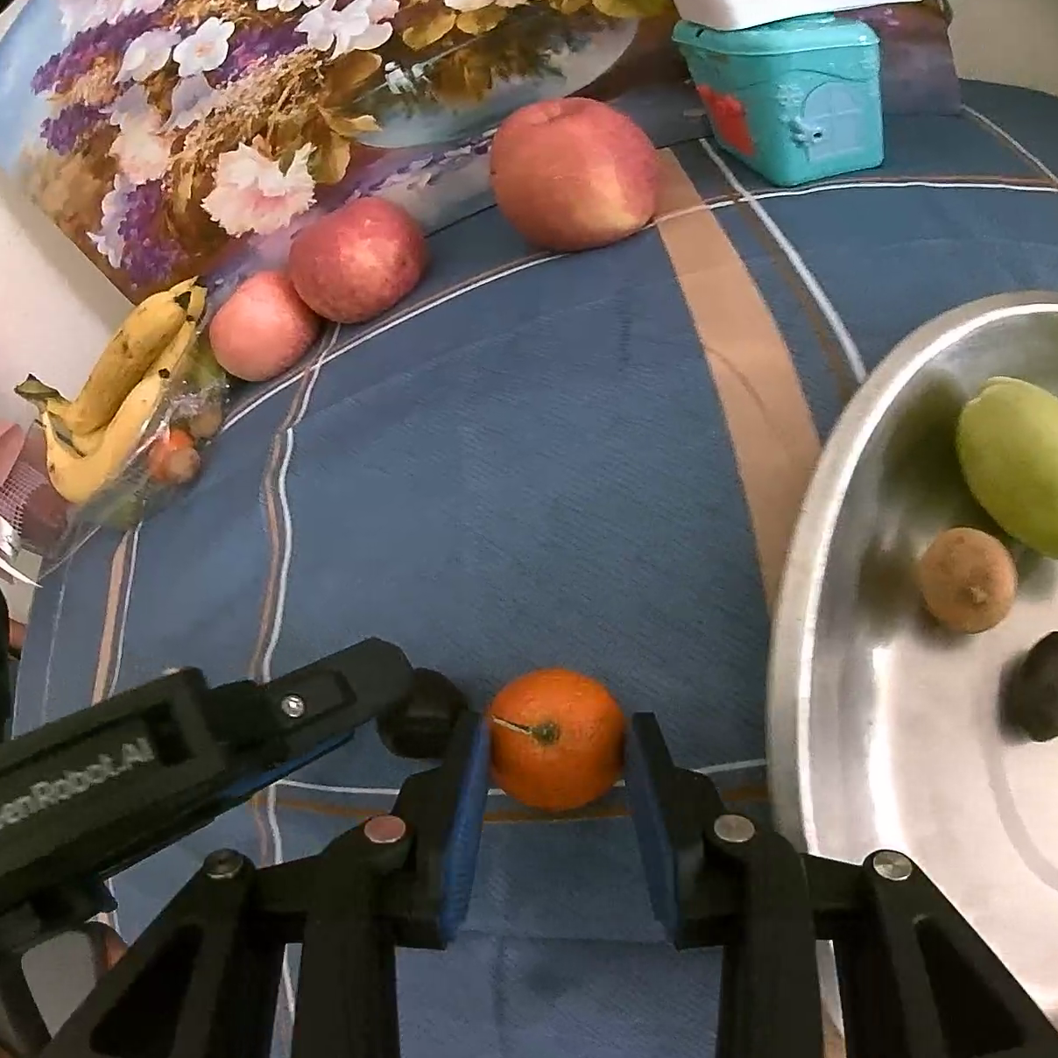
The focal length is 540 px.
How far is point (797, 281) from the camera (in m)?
0.148
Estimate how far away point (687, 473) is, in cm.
14.6
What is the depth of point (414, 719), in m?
0.140
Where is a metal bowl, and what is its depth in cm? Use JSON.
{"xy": [979, 816], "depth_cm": 9.1}
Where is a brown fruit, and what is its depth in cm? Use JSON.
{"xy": [964, 575], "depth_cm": 9.4}
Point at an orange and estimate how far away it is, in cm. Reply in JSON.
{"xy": [555, 725], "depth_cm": 11.7}
